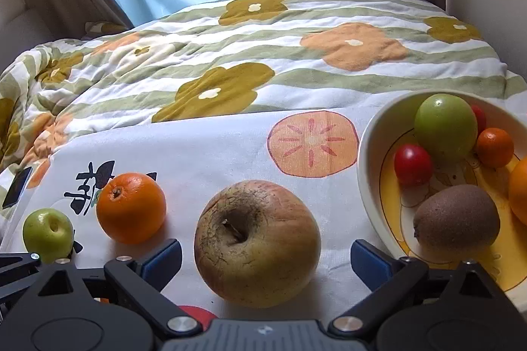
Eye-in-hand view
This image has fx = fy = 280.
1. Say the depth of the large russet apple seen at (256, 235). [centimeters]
Approximately 13.5 centimeters.
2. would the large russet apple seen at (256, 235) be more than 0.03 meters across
Yes.
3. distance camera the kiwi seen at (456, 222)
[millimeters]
Approximately 137 millimeters.
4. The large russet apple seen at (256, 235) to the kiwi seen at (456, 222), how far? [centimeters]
Approximately 11.8 centimeters.
